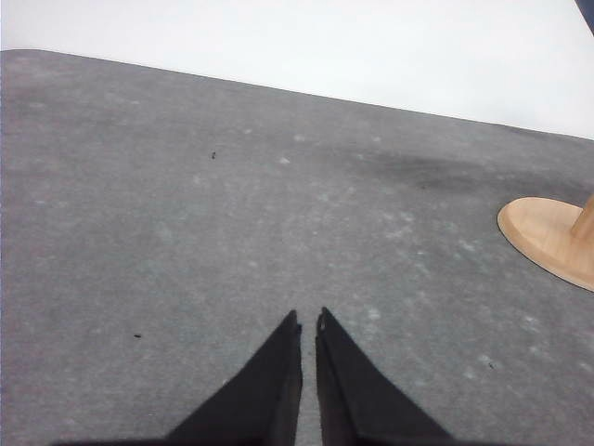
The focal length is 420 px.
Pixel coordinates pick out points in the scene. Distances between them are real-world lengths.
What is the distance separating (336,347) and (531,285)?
1.046 feet

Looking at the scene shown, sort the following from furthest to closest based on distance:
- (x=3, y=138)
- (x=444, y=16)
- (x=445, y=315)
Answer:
1. (x=444, y=16)
2. (x=3, y=138)
3. (x=445, y=315)

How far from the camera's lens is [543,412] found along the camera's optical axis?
0.253 metres

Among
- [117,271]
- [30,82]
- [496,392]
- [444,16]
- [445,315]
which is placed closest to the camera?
[496,392]

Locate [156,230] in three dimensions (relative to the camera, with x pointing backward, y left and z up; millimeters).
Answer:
(-333, 120, -7)

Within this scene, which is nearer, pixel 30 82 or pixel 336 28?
pixel 30 82

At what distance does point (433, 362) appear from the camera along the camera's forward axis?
27.1cm

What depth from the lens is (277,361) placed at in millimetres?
92

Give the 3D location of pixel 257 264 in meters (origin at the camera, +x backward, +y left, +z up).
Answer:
(-0.321, 0.039, -0.032)

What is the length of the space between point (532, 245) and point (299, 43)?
1.523 ft

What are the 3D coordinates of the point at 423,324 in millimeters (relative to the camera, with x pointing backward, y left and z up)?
(-298, -81, -72)

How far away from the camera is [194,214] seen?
36.1cm

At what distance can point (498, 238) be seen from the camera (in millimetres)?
418

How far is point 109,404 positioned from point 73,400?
0.69 inches

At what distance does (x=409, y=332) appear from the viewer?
0.950ft

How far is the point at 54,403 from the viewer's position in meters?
0.207

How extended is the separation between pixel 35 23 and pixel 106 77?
16.6 centimetres

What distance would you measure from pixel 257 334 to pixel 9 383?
13.0 centimetres

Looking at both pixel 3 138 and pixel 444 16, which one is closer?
pixel 3 138

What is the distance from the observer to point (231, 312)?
0.275 m

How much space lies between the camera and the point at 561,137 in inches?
29.84

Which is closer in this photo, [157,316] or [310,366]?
[310,366]

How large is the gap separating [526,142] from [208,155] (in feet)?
1.724
